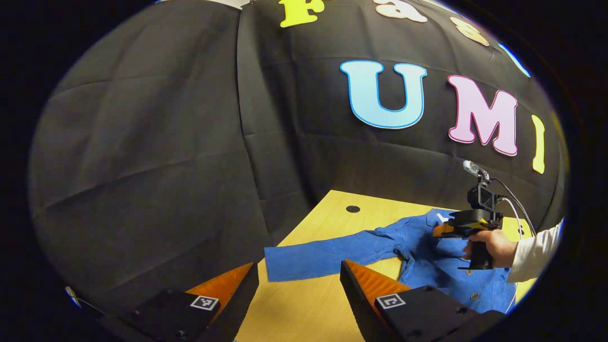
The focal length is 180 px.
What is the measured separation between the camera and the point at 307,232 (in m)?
0.55

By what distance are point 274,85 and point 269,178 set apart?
1.735ft

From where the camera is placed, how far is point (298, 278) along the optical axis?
1.145ft

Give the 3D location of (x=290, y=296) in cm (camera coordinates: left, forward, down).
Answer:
(2.6, 29.4, 30.0)

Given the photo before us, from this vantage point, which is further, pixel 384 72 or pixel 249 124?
pixel 249 124

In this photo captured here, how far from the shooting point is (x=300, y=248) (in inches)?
17.92

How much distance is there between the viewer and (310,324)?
0.725 feet

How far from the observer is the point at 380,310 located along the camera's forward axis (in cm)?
5.8

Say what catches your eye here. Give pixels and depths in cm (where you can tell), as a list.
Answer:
- white sleeve (535, 251)
- shirt (433, 263): 32.6 cm

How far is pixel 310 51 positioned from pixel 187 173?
30.72 inches

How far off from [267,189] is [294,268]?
56.9 centimetres

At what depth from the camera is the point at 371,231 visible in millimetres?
507

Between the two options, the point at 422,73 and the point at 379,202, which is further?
the point at 379,202

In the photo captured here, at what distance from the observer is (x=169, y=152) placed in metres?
0.54

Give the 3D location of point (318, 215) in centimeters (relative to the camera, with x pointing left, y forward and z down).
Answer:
(-5.6, 65.3, 18.7)

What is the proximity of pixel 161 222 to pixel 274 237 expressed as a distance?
25.10 inches

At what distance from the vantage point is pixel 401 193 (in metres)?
0.70

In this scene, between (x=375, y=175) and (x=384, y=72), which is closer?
(x=384, y=72)
